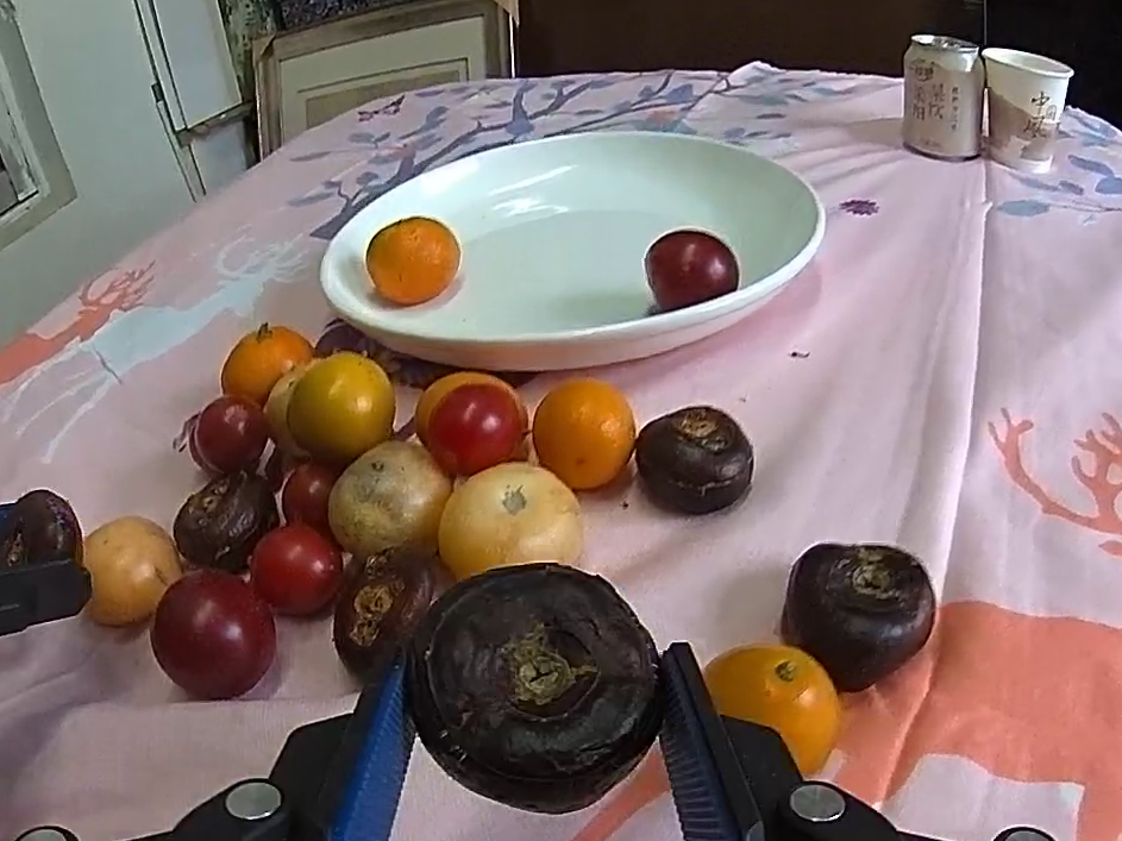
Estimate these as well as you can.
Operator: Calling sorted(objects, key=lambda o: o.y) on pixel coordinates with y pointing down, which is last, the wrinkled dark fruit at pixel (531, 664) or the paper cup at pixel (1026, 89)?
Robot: the wrinkled dark fruit
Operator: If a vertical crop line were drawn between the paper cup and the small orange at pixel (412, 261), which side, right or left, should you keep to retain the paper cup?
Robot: right
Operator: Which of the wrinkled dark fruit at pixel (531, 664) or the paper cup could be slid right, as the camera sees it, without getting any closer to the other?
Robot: the paper cup
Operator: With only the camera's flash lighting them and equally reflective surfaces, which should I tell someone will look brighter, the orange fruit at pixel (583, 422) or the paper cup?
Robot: the orange fruit
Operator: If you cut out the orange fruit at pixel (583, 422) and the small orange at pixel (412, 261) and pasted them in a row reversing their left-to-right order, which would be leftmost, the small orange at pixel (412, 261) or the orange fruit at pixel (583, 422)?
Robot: the orange fruit
